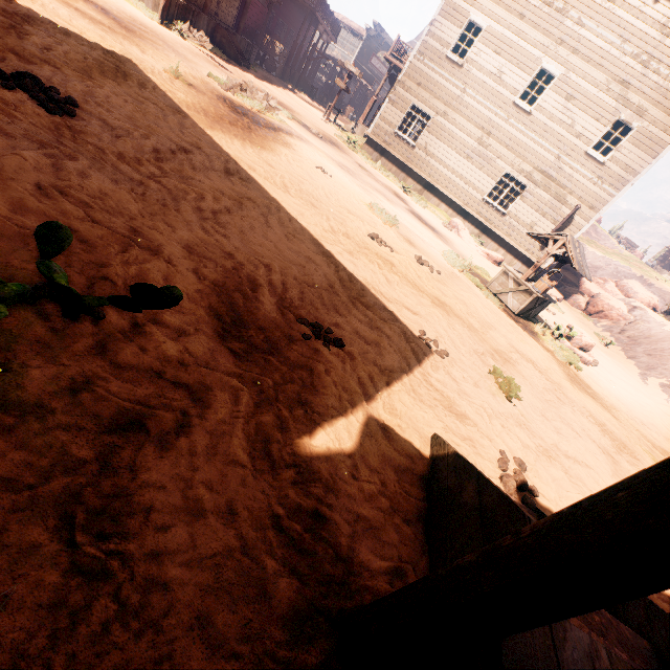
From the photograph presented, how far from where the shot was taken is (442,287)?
7.13m

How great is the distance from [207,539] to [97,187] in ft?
9.74

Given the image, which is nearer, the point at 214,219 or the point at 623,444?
the point at 214,219

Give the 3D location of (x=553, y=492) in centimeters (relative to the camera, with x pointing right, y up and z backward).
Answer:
(232, -167, -356)

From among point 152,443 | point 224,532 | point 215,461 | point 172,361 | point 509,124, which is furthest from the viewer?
point 509,124

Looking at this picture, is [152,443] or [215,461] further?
[215,461]

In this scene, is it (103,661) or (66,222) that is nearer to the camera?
(103,661)

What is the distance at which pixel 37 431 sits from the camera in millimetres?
1323

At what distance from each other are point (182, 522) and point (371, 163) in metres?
18.1

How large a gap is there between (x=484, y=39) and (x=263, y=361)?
20.4m

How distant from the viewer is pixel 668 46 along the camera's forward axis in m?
13.1

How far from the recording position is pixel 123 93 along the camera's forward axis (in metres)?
5.31

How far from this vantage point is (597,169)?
15.2 metres

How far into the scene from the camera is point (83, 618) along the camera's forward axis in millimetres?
1040

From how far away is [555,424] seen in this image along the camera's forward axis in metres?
5.07

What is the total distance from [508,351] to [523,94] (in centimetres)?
2048

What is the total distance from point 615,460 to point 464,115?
17281 millimetres

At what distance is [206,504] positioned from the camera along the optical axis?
1464 millimetres

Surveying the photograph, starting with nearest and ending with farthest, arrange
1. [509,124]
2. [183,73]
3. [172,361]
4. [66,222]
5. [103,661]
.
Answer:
[103,661] < [172,361] < [66,222] < [183,73] < [509,124]

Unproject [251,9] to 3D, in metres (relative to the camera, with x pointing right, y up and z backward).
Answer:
(-5.64, 22.01, -22.69)

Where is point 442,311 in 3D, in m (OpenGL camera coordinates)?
(1.91, 0.42, -5.97)

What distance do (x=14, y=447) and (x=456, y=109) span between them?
20704 millimetres

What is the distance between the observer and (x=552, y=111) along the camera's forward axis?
1521 centimetres
